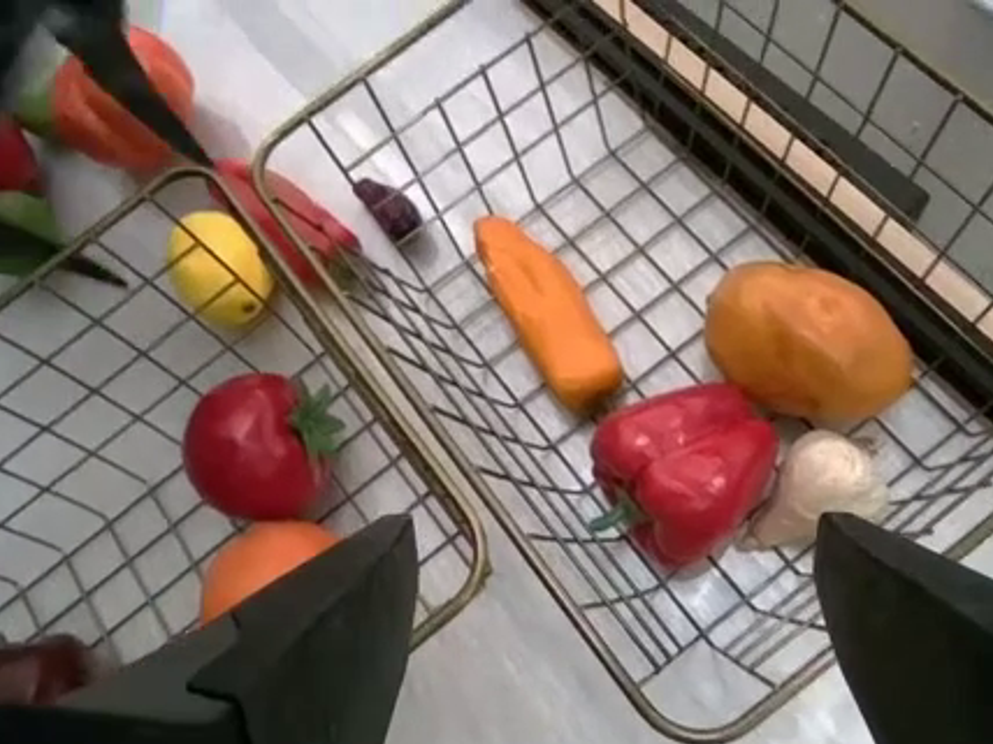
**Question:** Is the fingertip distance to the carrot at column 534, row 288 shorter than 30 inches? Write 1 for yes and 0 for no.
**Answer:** 1

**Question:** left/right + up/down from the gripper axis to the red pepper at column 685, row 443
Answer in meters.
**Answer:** It's 0.044 meters right and 0.061 meters down.

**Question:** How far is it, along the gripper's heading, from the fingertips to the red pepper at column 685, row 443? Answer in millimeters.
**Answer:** 191 millimeters along the approach axis.

